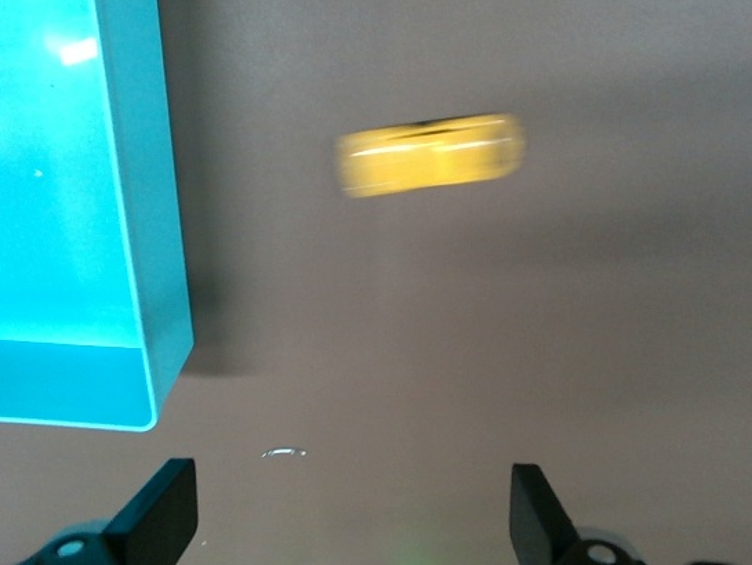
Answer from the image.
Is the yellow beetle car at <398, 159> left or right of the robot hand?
right
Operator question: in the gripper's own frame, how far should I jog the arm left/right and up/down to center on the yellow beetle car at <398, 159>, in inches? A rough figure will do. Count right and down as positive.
(1, -5)
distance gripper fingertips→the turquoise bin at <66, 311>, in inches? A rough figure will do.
16
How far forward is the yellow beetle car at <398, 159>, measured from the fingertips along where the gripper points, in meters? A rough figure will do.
0.25
